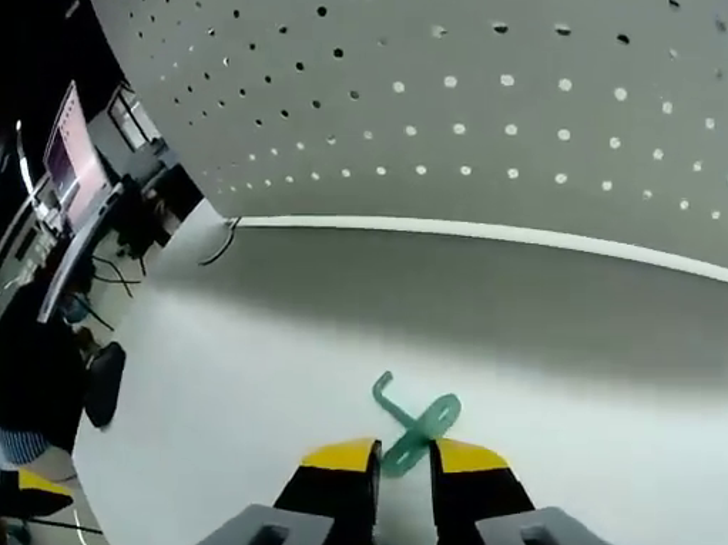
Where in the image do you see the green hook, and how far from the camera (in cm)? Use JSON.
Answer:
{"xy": [409, 423], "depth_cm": 12.6}

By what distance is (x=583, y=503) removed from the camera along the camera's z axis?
71mm

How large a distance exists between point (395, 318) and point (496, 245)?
0.254 feet

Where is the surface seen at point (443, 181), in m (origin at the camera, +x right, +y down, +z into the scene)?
(0.044, -0.053, 0.162)

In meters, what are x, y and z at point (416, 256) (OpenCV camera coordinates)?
(0.033, -0.010, 0.189)

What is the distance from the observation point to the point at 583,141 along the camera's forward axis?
4.02 inches

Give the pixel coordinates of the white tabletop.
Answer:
[668,433]

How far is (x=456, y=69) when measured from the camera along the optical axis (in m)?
0.106

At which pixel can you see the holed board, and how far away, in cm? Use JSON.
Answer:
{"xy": [524, 106], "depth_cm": 10.5}

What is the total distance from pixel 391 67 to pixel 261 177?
5.62 inches

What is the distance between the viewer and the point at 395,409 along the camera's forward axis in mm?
133

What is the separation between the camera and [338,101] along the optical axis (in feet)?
0.478

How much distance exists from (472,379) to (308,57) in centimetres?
18.3

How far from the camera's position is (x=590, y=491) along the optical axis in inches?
2.88

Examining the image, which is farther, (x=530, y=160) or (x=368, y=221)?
(x=368, y=221)

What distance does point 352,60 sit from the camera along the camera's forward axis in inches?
4.79

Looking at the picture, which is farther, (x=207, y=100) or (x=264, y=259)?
(x=264, y=259)

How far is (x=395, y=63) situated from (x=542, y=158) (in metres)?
0.084

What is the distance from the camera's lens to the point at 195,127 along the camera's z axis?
201 mm

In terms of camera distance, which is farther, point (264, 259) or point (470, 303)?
point (264, 259)
